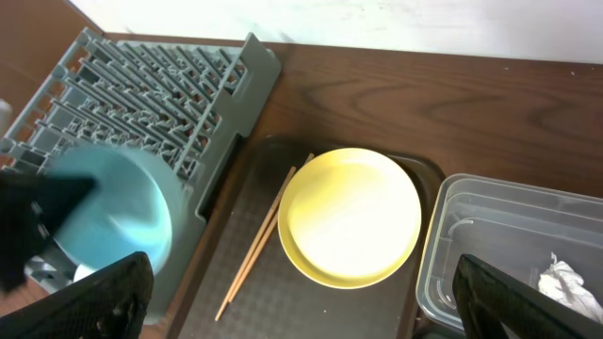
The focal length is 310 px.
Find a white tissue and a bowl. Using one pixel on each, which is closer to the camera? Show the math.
White tissue: pixel (560, 283), depth: about 29.3 cm
Bowl: pixel (350, 205), depth: about 41.3 cm
Compare the depths: 29.3 < 41.3
Answer: white tissue
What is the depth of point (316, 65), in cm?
54.7
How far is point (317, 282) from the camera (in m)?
0.375
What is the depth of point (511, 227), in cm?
33.9
